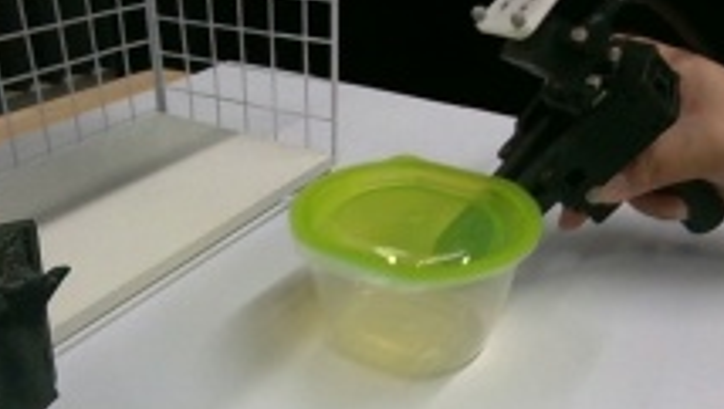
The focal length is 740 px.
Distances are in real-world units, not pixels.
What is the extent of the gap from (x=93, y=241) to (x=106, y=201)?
0.159 ft

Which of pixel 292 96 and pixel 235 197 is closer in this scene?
pixel 235 197

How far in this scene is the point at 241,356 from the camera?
0.32 meters

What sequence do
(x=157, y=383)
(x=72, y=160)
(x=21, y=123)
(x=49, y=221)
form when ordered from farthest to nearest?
(x=21, y=123), (x=72, y=160), (x=49, y=221), (x=157, y=383)

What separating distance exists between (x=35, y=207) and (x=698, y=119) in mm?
348

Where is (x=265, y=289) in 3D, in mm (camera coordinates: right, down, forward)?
(-49, 43, 370)

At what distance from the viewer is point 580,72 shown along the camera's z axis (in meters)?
0.34

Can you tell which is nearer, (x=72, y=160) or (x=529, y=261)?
(x=529, y=261)

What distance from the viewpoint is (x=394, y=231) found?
1.113 ft

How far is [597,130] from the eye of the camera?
33.1cm

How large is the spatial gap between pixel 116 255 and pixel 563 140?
0.23m

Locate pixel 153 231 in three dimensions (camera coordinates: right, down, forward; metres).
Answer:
(-0.112, 0.015, 0.392)

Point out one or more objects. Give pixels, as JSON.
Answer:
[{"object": "clear plastic container", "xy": [407, 312]}]

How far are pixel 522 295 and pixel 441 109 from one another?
0.28 metres

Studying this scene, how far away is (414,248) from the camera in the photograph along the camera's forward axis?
33.7 centimetres

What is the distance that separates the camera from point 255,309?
1.160 ft

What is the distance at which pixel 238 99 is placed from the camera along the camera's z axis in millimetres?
623

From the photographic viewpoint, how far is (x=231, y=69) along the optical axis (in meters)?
0.71
